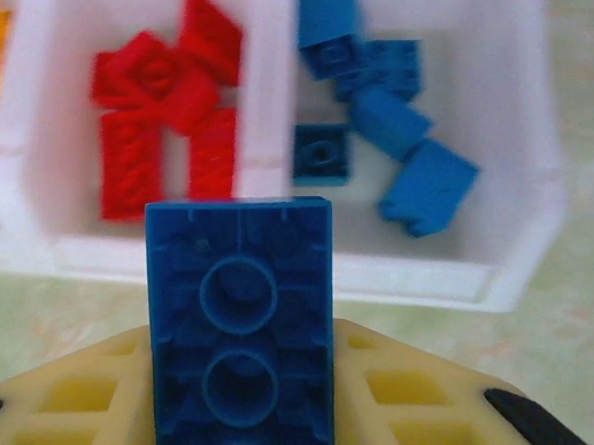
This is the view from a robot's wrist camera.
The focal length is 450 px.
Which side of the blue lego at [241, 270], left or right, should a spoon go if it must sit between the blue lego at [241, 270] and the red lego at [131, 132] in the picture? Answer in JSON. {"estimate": "left"}
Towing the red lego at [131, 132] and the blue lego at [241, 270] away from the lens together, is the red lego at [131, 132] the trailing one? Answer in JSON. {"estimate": "no"}
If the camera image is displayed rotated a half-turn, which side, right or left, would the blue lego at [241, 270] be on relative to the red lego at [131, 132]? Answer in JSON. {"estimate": "left"}
